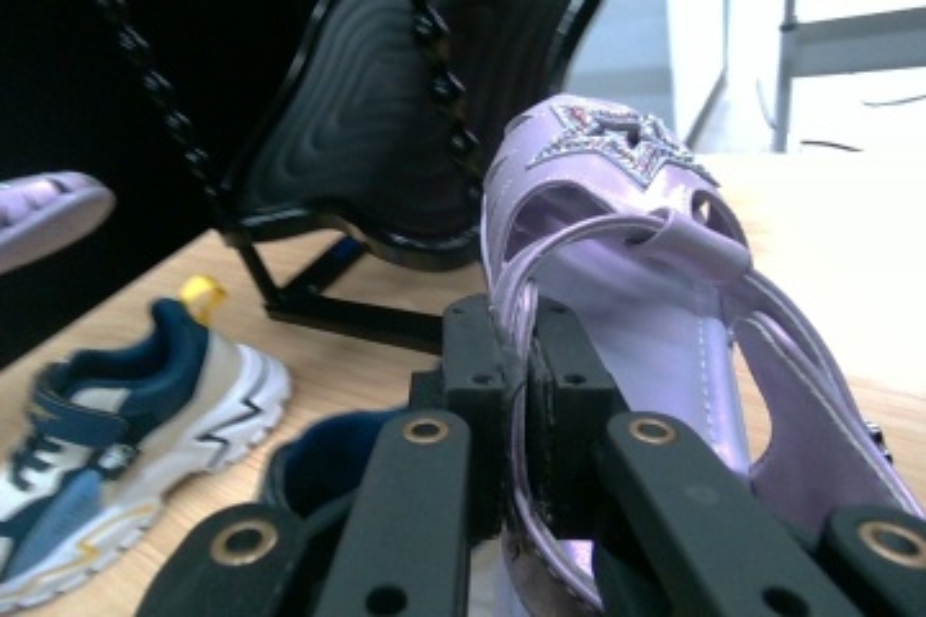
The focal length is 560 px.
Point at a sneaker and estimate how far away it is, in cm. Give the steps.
Position in the image: (153, 412)
Edges: (34, 390), (145, 529)
Size in pixels = sqrt((145 - 34)**2 + (529 - 390)**2) = 178 px
Actual size ~ 10.3 cm
Depth = focal length * actual size / size in pixels = 560 * 10.3 / 178 = 32.4 cm
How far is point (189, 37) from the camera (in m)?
1.239
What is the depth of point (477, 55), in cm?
38.8
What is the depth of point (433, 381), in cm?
9.3
